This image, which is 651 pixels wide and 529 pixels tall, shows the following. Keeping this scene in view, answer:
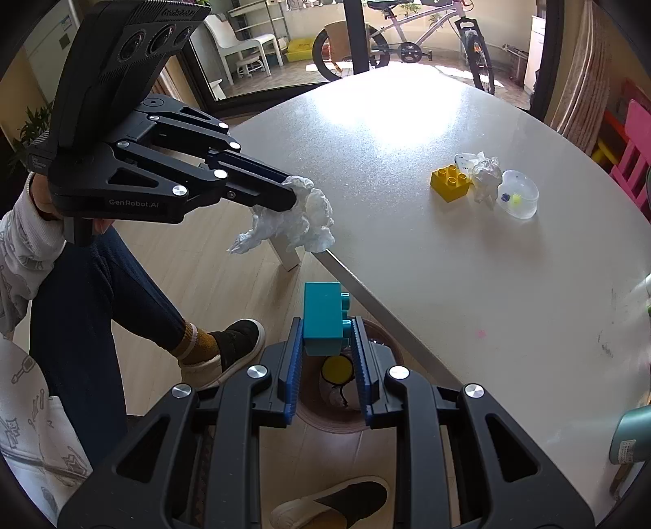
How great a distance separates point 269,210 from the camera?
155 mm

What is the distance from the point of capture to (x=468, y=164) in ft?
0.817

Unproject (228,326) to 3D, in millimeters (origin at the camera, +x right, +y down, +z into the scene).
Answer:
(-288, 185, 688)

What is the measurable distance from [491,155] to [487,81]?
167.9 centimetres

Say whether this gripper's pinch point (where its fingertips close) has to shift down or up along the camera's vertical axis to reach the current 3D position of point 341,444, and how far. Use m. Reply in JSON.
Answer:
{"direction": "down", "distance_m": 0.400}

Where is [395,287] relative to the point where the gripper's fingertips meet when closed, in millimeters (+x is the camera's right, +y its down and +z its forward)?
(56, -17, 69)

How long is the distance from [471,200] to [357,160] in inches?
5.62

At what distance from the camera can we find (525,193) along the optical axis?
0.196 meters

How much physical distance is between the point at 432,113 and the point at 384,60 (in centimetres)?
130.9

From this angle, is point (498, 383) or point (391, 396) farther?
point (498, 383)

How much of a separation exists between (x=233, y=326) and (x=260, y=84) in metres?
2.146

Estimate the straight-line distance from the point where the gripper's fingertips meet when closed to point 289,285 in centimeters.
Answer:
60.9

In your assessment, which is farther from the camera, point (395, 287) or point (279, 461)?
point (279, 461)

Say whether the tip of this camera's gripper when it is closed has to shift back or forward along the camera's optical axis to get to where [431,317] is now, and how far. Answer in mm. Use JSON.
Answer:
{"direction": "forward", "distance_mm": 51}

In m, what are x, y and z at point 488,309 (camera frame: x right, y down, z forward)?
(0.134, 0.037, 0.173)

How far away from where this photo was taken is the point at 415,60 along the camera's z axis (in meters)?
1.070

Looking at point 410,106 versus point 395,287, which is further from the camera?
point 410,106

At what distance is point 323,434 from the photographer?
1.669ft

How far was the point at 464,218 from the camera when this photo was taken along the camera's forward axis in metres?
0.221

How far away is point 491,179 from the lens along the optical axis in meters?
0.205

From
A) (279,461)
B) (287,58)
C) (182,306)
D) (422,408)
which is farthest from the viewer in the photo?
(287,58)

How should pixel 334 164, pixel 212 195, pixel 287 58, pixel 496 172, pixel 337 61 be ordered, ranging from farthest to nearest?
pixel 287 58
pixel 337 61
pixel 334 164
pixel 496 172
pixel 212 195

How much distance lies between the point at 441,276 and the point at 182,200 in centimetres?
19.4

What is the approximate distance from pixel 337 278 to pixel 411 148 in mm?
198

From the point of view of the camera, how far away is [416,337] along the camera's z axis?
175 millimetres

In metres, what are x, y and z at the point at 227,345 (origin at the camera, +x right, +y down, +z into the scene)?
(-0.248, 0.206, 0.575)

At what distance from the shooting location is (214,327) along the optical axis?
693 mm
